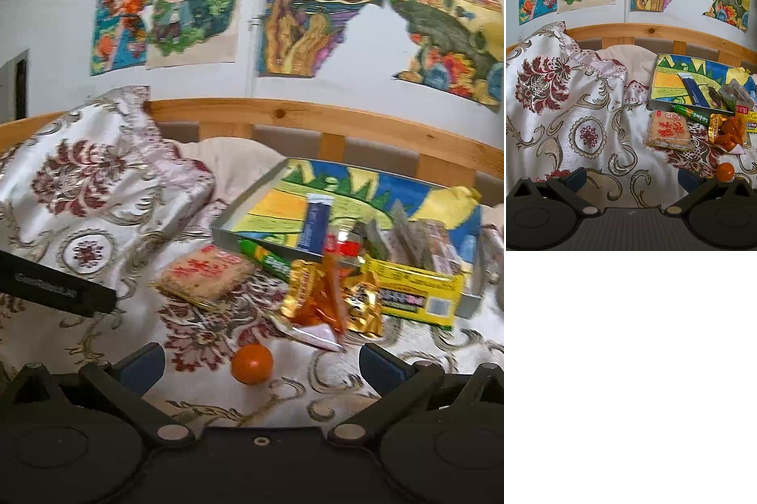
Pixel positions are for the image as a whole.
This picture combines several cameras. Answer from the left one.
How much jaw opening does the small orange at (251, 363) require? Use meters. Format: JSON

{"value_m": 0.034}

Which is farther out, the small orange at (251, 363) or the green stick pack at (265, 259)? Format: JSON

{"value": "green stick pack"}

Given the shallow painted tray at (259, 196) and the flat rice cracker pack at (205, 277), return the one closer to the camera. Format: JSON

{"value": "flat rice cracker pack"}

